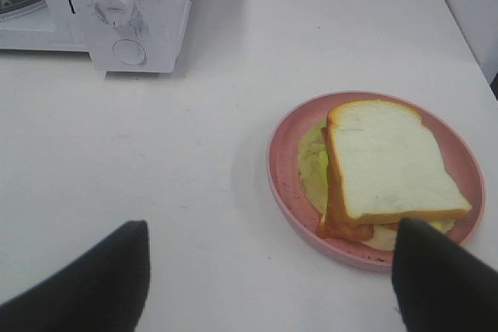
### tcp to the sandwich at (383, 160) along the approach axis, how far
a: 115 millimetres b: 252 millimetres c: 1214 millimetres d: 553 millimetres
b

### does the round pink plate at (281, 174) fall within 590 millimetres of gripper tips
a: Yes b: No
a

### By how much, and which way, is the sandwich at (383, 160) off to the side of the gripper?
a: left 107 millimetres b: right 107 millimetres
b

